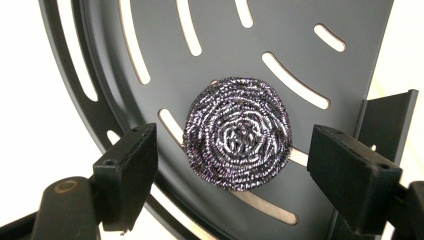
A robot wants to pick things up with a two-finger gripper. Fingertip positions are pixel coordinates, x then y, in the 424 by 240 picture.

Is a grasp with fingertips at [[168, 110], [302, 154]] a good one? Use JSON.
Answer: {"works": true}

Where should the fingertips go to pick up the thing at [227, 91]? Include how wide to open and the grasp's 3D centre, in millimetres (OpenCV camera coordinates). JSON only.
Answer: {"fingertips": [[198, 186], [269, 74]], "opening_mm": 84, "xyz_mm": [14, 6, 137]}

